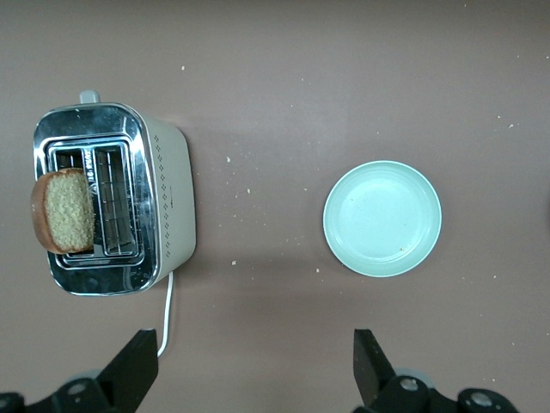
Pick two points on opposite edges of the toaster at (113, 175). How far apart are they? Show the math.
Actual size ≈ 24.0 cm
Edge pixels: (104, 103), (128, 292)
Size in pixels = √((128 - 104)² + (292 - 103)²) = 191 px
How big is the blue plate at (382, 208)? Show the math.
Actual size ≈ 19.7 cm
Edge pixels: (323, 218), (441, 218)
Size in pixels = 441 - 323 = 118 px
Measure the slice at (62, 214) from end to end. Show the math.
Actual size ≈ 9.9 cm
Edge pixels: (57, 171), (67, 252)
Size in pixels = √((67 - 57)² + (252 - 171)²) = 82 px
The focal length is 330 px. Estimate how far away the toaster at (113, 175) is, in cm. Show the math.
Distance = focal length · actual size / size in pixels = 330 · 24.0 / 191 = 41.5 cm
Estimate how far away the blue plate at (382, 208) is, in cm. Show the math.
Distance = focal length · actual size / size in pixels = 330 · 19.7 / 118 = 55.1 cm
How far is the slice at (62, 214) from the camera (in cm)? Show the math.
Distance = focal length · actual size / size in pixels = 330 · 9.9 / 82 = 39.8 cm
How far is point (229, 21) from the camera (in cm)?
56.3
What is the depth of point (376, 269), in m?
0.576
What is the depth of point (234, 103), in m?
0.575
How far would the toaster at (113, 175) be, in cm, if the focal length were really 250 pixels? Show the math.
Distance = focal length · actual size / size in pixels = 250 · 24.0 / 191 = 31.4 cm
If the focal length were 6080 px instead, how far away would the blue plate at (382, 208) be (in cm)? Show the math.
Distance = focal length · actual size / size in pixels = 6080 · 19.7 / 118 = 1015.1 cm
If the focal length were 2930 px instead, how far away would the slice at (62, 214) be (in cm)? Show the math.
Distance = focal length · actual size / size in pixels = 2930 · 9.9 / 82 = 353.7 cm
